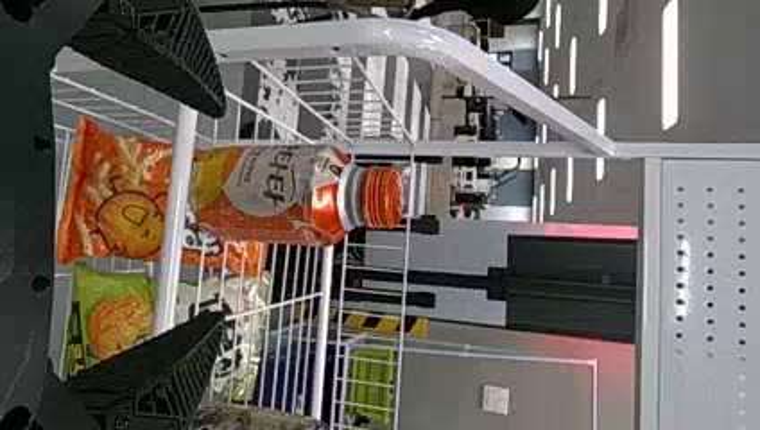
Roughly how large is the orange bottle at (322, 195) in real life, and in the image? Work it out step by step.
Physical size ≈ 13.4 cm
Edge pixels: (192, 195), (402, 195)
Size in pixels = 402 − 192 = 210 px
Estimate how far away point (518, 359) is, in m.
1.718
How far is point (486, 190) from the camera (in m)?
8.397
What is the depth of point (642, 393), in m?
0.377
